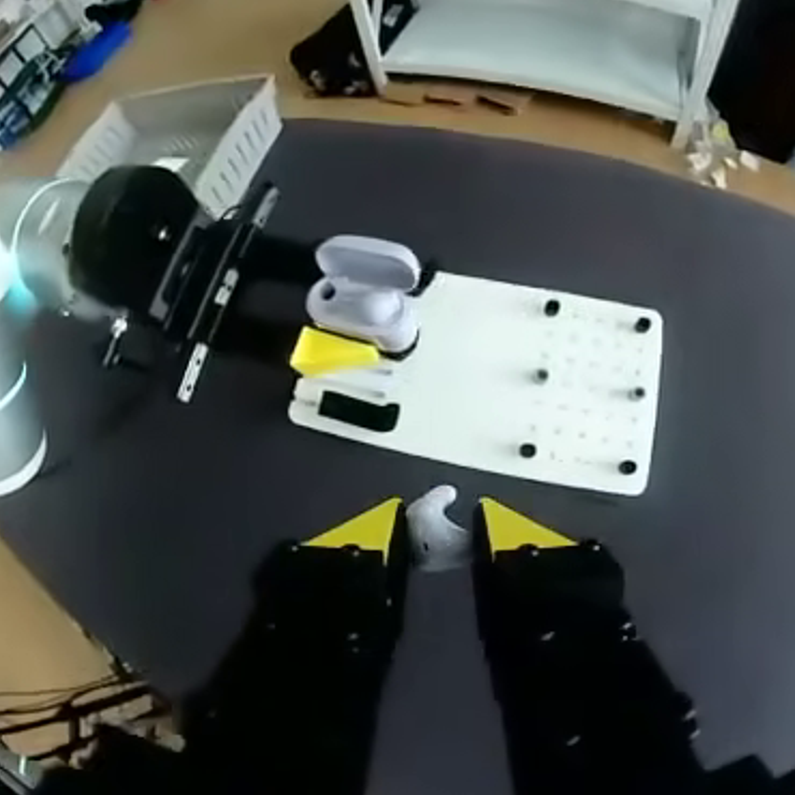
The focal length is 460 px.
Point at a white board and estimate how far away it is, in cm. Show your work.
Position in the image: (473, 400)
Edges: (465, 466), (497, 281)
Apparent size = √((497 − 465)² + (466 − 281)²) = 188 px
Actual size ≈ 15.8 cm
Distance = focal length × actual size / apparent size = 460 × 15.8 / 188 = 38.7 cm
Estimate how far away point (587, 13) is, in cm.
144.2
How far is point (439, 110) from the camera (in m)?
1.50
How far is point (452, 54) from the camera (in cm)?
141.7
